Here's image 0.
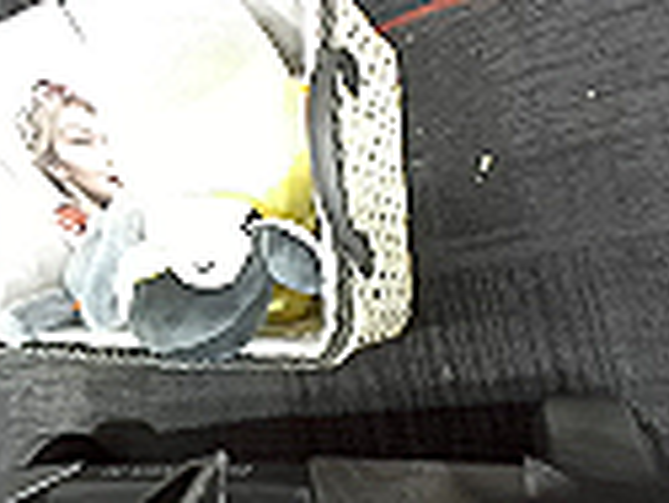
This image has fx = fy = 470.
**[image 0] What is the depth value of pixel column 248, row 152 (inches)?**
About 13.0 inches

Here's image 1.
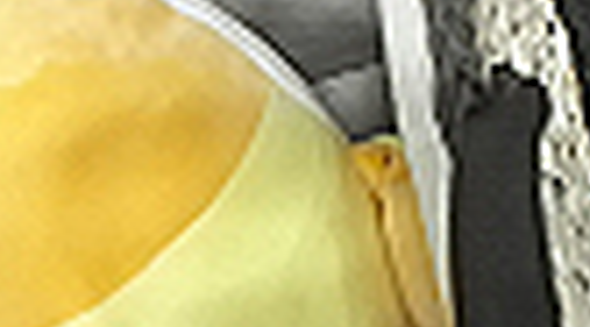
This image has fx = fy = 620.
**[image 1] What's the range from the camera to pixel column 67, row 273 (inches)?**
About 5.7 inches

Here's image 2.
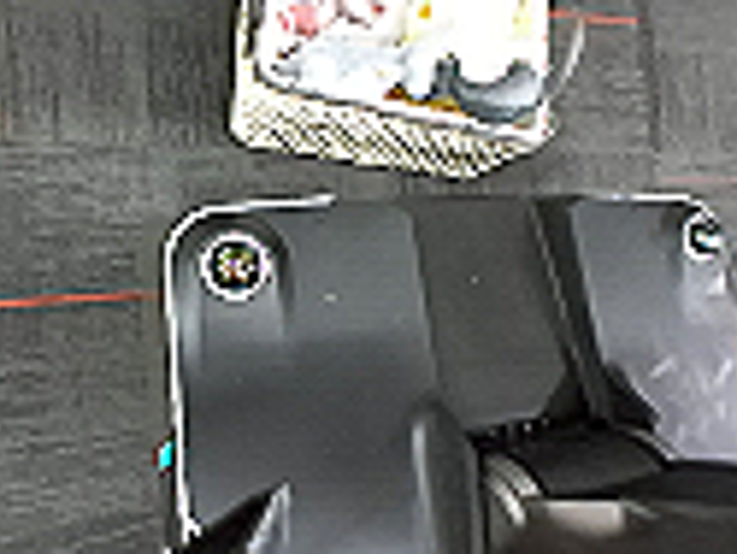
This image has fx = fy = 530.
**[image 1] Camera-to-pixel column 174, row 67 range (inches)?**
About 5.9 inches

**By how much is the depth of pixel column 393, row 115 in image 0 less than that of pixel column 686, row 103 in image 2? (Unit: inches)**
24.1 inches

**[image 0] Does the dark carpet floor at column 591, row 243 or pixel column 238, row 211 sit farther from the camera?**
The dark carpet floor at column 591, row 243

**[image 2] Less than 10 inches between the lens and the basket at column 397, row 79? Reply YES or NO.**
NO

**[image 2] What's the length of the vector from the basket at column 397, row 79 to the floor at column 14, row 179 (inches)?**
About 18.4 inches

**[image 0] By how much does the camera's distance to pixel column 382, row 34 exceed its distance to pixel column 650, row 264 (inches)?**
About 3.3 inches

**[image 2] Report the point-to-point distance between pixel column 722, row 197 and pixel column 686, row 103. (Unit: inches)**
About 7.8 inches

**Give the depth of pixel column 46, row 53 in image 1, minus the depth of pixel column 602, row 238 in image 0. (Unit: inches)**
-10.6 inches

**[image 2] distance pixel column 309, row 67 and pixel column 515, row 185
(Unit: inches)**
About 17.5 inches

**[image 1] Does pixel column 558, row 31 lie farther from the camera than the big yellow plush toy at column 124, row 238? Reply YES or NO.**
YES

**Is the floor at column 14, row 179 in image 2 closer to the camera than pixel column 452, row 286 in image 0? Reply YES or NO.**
NO

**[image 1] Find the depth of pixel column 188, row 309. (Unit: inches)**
About 6.0 inches

